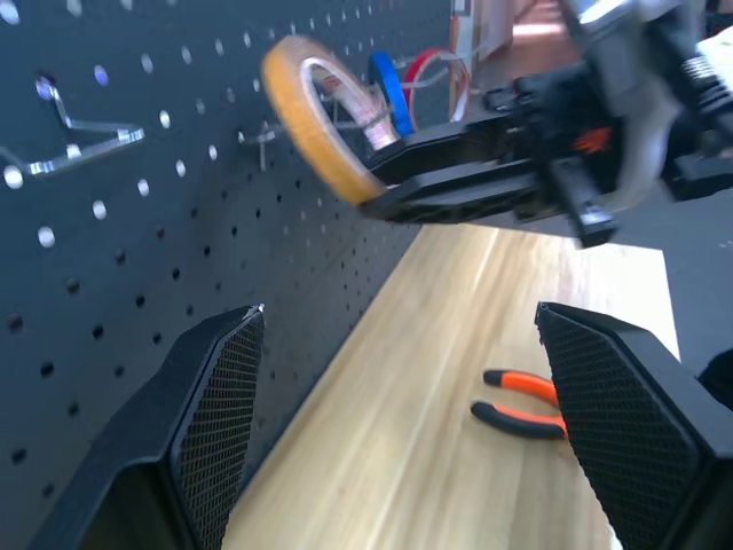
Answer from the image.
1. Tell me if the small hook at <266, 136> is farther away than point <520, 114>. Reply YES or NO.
YES
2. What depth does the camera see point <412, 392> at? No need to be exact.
38 cm
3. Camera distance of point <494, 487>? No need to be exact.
31 cm
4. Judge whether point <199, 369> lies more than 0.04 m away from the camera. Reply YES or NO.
YES
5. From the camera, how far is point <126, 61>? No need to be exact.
18 cm
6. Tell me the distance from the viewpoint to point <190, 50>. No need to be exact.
21 cm
